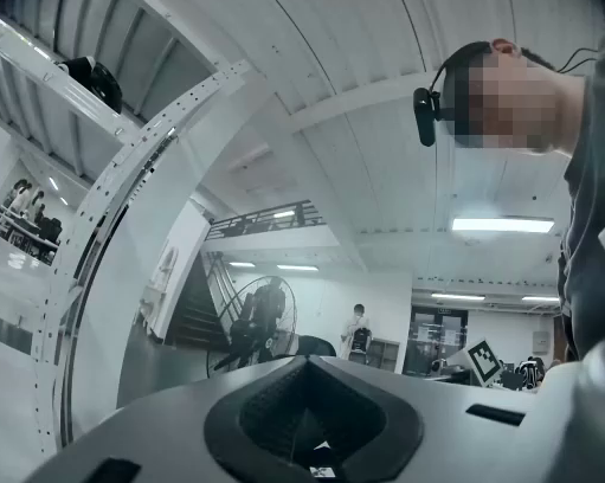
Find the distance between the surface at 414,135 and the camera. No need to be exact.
approximately 137 cm
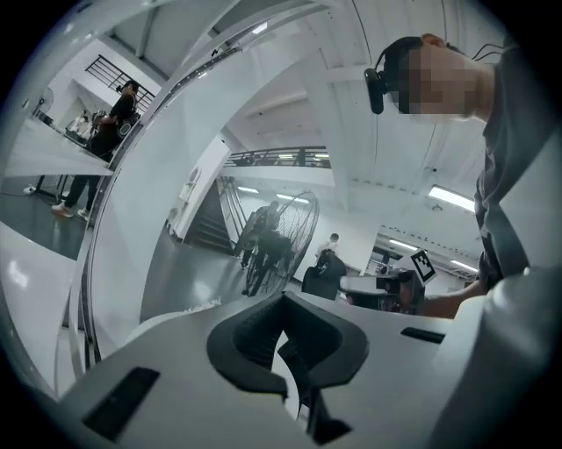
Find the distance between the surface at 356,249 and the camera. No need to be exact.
approximately 304 cm
